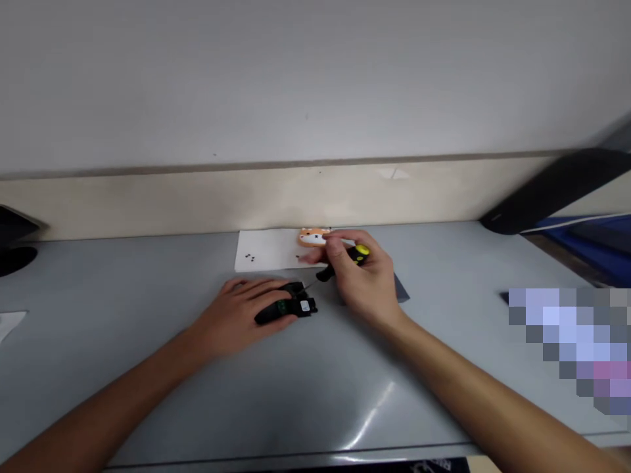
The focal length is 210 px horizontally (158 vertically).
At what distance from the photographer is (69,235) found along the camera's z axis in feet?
1.081

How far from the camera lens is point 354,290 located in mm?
223

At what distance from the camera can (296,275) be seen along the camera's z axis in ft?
1.171

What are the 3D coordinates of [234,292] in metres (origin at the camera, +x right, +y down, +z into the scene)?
(-0.116, 0.105, 0.278)

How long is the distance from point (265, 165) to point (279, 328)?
302 mm

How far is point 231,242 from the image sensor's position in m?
0.391

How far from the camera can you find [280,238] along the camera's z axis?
409mm

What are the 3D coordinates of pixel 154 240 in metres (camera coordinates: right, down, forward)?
(-0.324, 0.011, 0.362)

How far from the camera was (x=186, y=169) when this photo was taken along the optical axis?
276 mm

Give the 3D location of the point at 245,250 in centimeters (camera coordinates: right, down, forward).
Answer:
(-13.6, 3.6, 37.9)

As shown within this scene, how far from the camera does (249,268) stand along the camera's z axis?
1.156ft

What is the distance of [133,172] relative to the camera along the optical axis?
0.875 ft

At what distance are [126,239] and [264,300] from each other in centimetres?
34.1

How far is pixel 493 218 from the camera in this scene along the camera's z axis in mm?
488
